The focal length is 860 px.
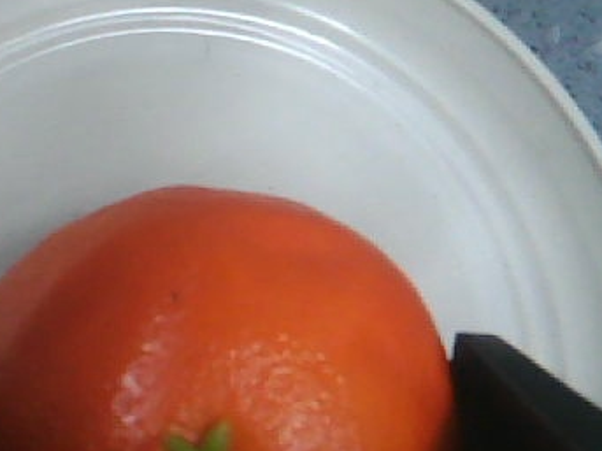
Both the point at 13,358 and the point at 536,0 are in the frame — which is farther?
the point at 536,0

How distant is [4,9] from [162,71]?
38 millimetres

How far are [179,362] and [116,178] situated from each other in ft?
0.36

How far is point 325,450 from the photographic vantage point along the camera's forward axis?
0.09 meters

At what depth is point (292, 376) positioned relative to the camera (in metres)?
0.09

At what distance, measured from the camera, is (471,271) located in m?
0.20

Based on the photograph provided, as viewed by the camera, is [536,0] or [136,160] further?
[536,0]

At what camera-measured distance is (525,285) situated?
0.21m

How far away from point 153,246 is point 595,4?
0.595 ft

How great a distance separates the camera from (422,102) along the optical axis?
20.9cm

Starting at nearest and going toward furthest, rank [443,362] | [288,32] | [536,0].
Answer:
[443,362]
[288,32]
[536,0]

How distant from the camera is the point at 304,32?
8.01 inches

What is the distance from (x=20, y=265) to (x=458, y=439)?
5.9cm

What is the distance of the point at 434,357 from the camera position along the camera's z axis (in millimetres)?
107

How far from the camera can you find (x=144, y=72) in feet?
0.64

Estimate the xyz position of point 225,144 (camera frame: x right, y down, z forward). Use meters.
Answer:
(-0.017, -0.019, 0.198)

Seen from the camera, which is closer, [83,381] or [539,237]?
[83,381]

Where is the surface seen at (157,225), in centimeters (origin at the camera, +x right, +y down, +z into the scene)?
(-1.7, 0.0, 10.0)

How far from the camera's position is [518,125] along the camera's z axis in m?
0.20

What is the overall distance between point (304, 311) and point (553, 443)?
27 millimetres

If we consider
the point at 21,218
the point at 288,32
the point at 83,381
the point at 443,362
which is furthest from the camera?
the point at 288,32

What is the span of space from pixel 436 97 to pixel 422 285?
0.04 metres

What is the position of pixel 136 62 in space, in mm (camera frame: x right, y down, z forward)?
(-38, -38, 195)
